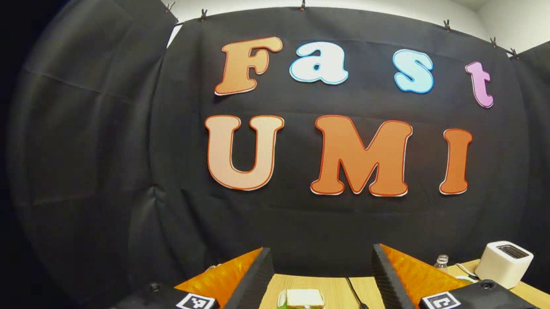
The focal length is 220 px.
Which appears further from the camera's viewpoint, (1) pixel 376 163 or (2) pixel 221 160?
(2) pixel 221 160

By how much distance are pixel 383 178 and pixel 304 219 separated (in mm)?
319

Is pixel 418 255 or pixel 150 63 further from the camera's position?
pixel 150 63

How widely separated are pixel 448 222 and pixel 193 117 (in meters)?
1.125

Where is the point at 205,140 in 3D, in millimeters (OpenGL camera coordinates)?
(-273, 61, -792)

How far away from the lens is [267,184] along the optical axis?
0.724 meters

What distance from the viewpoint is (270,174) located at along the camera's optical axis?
28.41 inches

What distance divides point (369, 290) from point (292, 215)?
1.331 ft

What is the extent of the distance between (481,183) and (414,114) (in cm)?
44.7

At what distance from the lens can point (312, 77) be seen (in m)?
0.739

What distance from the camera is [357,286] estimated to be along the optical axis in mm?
551

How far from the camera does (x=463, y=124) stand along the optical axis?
1.873 feet

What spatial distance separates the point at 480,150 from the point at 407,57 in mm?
541

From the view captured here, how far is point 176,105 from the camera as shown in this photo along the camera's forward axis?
81.2 cm

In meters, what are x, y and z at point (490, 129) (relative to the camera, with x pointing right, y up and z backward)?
(0.884, 0.123, -0.530)

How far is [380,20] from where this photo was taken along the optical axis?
726mm

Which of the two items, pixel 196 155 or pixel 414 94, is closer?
pixel 414 94

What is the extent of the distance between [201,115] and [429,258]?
1129 millimetres

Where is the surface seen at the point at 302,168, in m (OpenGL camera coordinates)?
(0.092, -0.054, -0.700)

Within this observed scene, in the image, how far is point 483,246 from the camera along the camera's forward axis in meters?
0.480

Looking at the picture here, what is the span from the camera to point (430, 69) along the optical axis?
625mm
